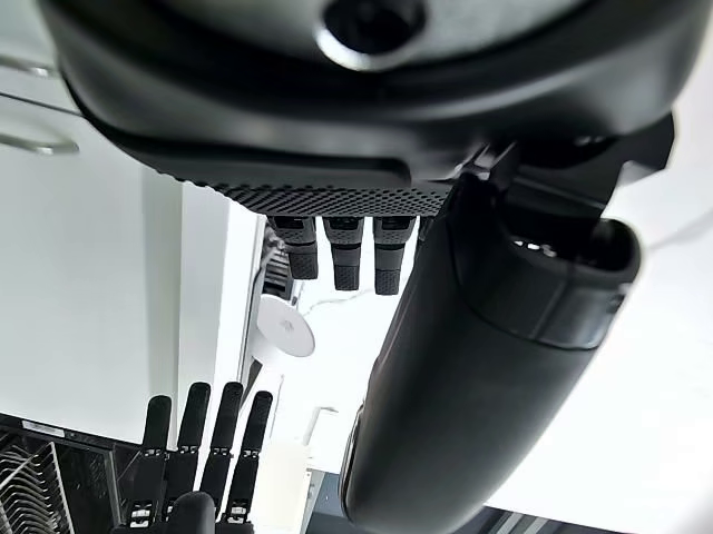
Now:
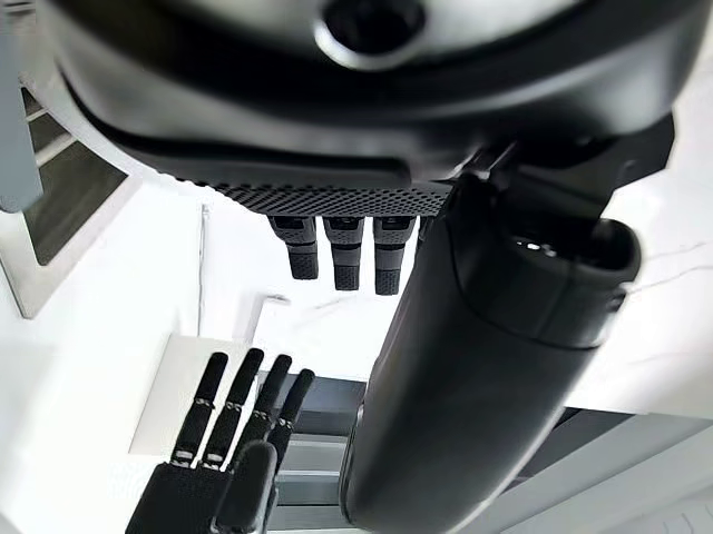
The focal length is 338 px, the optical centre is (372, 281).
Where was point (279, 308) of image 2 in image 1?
[332, 418]
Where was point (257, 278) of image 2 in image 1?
[318, 393]
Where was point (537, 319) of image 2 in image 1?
on the gripper
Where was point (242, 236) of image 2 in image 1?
[309, 362]
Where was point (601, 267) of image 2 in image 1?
on the gripper
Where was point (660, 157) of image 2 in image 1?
on the gripper
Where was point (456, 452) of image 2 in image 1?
on the gripper
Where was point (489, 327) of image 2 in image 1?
on the gripper
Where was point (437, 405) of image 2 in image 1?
on the gripper
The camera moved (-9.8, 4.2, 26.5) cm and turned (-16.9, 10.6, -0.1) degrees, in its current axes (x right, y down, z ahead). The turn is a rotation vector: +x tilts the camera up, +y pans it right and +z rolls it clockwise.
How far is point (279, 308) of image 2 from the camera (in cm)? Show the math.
Same point in image 1: (332, 418)
Lens distortion: small
With the camera's turn undone = (332, 418) rotated by (16.9, -10.6, 0.1) degrees = (271, 314)
Shift in x = 271 - 279 = -8 px, too small to triangulate
Depth ≈ 88.3 cm
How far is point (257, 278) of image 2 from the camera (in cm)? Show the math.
Same point in image 1: (318, 393)
Lens distortion: small
With the camera's turn undone = (318, 393) rotated by (16.9, -10.6, 0.1) degrees = (255, 292)
Shift in y = 292 - 278 = 14 px
Pixels from centre = 292 - 281 = 11 px
Depth = (focal length * move down - pixels from centre * move ahead) / shift = (338 * 4.2 - 11 * 26.5) / 14 = (1419.6 - 291.5) / 14 = 1128.1 / 14 = 80.6 cm
